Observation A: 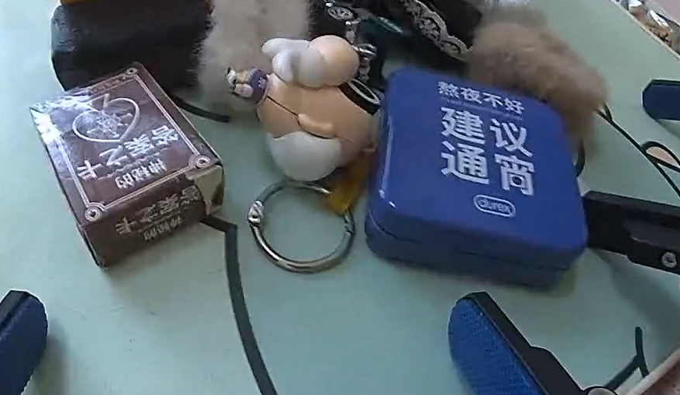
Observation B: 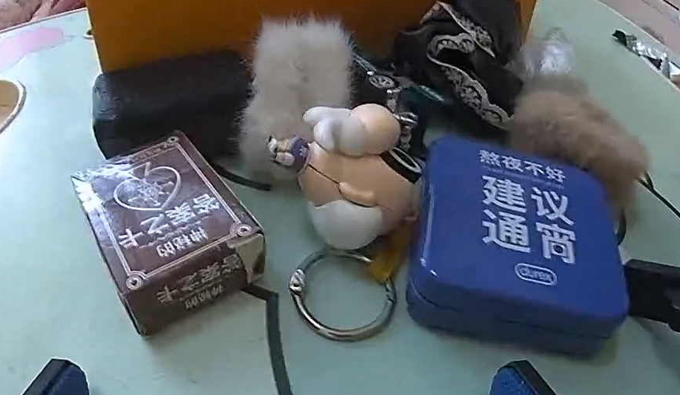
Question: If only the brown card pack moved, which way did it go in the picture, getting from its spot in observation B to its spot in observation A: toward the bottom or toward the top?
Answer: toward the top

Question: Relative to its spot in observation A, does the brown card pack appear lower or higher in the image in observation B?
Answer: lower

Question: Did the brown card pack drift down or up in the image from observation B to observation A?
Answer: up

